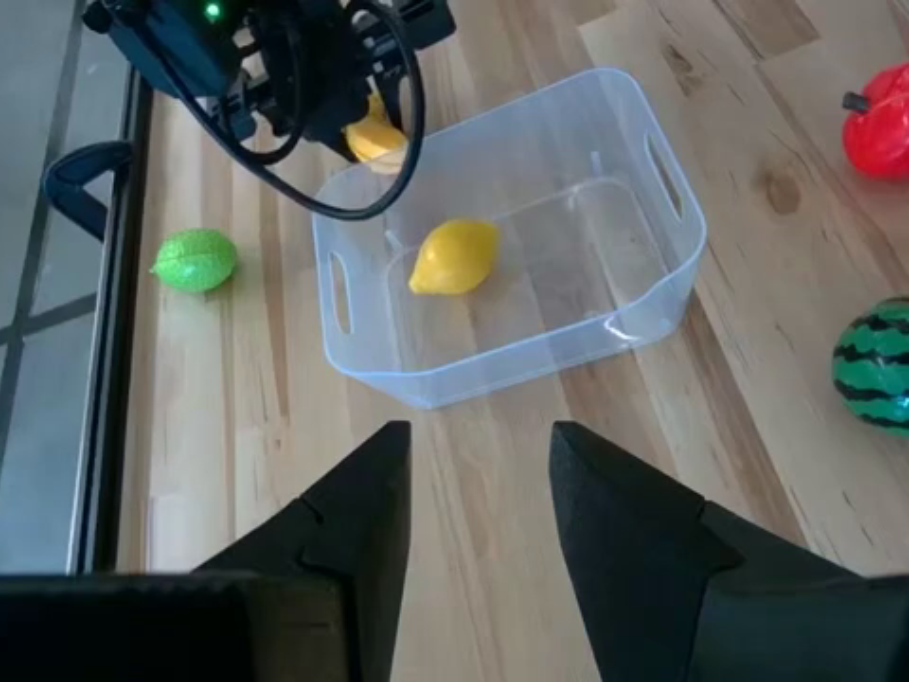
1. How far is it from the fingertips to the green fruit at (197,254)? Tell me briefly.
It's 15.7 inches.
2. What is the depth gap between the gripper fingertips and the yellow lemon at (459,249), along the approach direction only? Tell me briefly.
It's 11.0 inches.
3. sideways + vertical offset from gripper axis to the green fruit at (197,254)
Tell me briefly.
The gripper should go 7.4 inches left and 1.4 inches down.
